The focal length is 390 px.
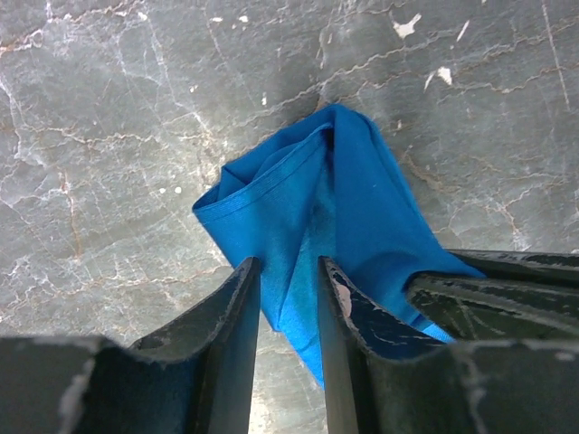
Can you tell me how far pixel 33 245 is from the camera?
18.9cm

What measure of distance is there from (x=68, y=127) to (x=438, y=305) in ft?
0.54

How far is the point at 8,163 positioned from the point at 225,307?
5.72 inches

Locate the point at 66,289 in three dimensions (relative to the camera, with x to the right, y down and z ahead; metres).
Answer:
(-0.112, 0.037, 0.195)

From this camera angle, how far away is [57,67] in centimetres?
16.4

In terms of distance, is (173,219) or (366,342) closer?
(366,342)

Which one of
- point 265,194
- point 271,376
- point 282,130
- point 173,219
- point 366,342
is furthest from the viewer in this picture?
point 271,376

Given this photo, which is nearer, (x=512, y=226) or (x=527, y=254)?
(x=527, y=254)

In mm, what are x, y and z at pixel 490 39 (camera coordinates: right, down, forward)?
(81, -71, 155)

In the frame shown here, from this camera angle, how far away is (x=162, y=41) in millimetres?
159

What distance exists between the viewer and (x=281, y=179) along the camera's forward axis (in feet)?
0.45

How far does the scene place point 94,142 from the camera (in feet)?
0.57

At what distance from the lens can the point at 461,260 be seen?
105mm

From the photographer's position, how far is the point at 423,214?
178mm

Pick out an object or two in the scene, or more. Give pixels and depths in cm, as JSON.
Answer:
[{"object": "napkin", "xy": [350, 185], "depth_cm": 13.4}]

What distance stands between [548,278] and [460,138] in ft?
0.31

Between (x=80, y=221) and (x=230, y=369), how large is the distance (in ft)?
0.47

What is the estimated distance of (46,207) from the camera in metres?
0.18
